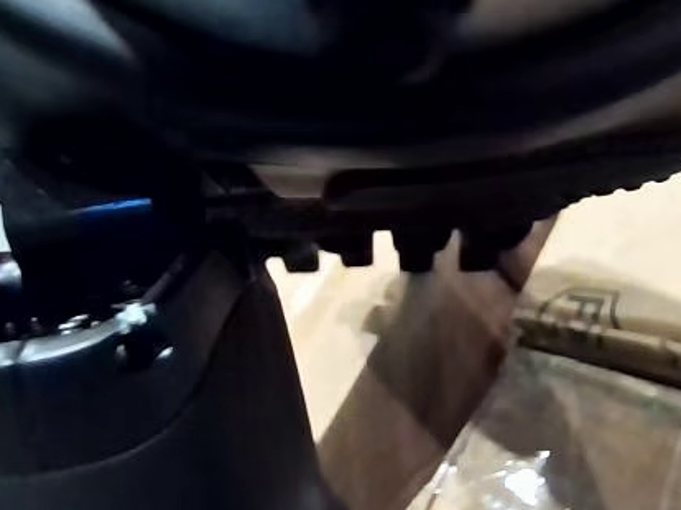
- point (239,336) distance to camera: 7 cm
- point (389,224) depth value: 8 cm
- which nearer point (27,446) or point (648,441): point (27,446)
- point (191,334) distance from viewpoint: 6 cm
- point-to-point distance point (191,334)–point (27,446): 2 cm
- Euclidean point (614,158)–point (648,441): 9 cm
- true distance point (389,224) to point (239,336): 3 cm
